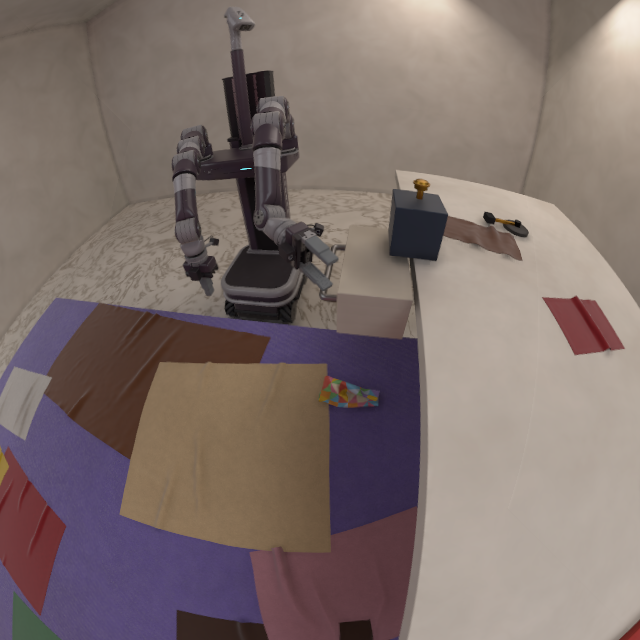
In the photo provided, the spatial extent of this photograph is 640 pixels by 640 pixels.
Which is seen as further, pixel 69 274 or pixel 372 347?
pixel 69 274

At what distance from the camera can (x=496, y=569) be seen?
203 millimetres

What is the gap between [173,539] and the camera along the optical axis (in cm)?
56.0

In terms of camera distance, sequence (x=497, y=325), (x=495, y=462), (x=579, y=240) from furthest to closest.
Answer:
(x=579, y=240)
(x=497, y=325)
(x=495, y=462)

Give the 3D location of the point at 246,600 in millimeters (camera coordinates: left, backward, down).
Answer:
(197, -455, 754)

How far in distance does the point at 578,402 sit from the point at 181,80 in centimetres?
367.6

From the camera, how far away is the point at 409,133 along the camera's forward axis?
2.148 m

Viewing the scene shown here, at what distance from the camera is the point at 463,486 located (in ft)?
0.969

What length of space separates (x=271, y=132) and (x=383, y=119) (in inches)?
86.42

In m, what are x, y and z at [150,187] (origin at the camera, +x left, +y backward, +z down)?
(2.272, -2.953, -1.776)

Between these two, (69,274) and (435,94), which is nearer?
(435,94)

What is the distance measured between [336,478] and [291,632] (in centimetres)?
49.9

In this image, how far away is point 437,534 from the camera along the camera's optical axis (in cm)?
25.6

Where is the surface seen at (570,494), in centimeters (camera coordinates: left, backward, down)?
(-39.1, -24.4, 27.2)

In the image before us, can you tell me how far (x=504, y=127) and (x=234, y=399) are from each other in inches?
123.03

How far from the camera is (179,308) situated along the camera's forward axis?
5.238 ft

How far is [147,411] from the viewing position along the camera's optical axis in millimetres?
853

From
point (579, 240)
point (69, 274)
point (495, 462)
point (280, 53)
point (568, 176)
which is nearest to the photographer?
point (495, 462)

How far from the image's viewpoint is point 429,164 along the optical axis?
2.336 metres

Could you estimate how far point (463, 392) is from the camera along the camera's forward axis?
0.394 m

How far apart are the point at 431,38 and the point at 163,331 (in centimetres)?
302.5

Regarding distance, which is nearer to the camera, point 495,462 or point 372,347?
point 495,462

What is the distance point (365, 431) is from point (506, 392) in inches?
20.16
